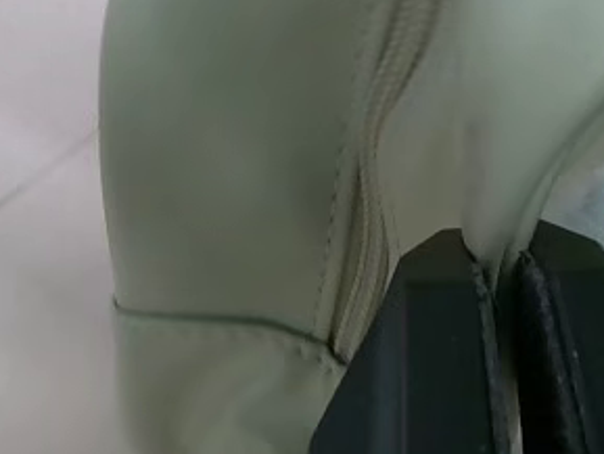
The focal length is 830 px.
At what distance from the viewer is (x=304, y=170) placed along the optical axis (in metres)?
0.13

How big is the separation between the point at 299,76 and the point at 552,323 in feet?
0.20

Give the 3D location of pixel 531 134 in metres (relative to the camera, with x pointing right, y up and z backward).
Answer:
(0.024, 0.010, -0.086)

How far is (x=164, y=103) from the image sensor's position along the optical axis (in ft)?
0.40

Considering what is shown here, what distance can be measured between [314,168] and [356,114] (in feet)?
0.04

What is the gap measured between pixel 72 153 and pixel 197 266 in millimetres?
216

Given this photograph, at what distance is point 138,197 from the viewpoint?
0.13m

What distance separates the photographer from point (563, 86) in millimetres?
85

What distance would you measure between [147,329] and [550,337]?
8.9cm

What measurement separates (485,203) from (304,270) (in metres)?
0.05

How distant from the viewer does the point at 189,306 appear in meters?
0.14

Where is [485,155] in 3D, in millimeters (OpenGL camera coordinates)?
(20, 8, -90)

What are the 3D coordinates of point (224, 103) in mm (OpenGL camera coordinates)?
(-11, 18, -122)

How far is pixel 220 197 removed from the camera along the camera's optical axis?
130mm

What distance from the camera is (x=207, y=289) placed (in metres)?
0.14

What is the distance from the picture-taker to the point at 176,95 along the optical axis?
122 millimetres

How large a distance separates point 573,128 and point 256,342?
0.246ft

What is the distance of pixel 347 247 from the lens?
130 millimetres
